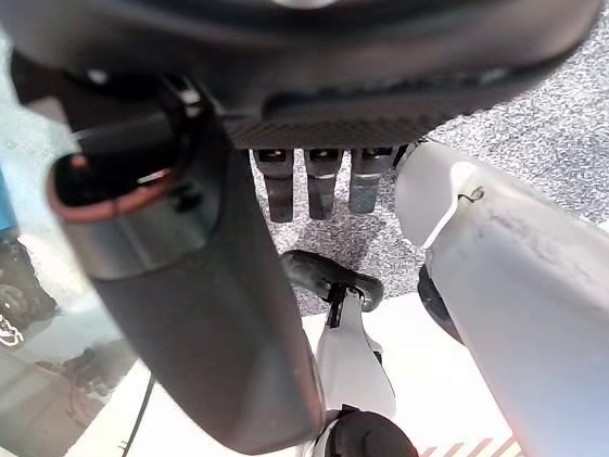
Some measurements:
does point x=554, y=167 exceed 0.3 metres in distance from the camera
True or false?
true
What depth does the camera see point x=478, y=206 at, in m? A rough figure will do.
0.20 metres
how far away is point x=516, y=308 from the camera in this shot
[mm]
156 millimetres
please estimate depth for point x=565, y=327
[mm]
135 millimetres
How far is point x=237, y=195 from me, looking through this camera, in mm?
68 millimetres
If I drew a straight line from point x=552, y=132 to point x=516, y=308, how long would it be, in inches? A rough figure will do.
22 inches
